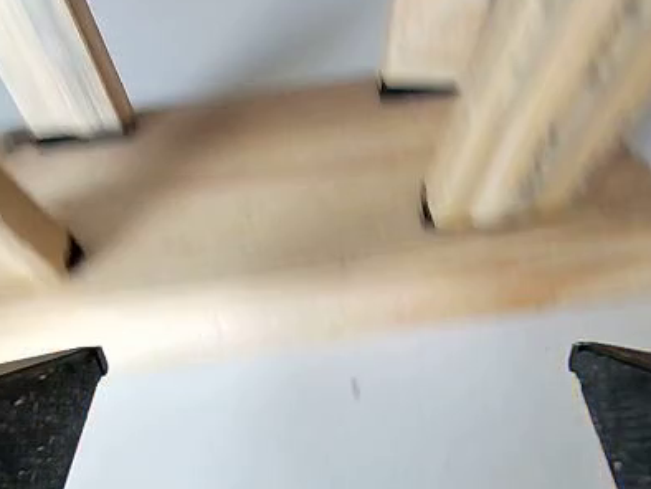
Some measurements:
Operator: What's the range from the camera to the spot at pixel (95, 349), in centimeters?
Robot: Approx. 9.6 cm.
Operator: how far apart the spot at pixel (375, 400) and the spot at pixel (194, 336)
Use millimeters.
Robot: Approx. 64 mm.
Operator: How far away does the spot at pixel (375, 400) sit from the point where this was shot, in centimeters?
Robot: Approx. 14.6 cm.
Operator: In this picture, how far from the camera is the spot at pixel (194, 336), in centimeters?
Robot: Approx. 16.3 cm.
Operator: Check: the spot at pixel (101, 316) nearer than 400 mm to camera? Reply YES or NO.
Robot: YES.
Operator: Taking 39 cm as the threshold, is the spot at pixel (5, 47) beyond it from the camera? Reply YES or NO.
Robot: NO.
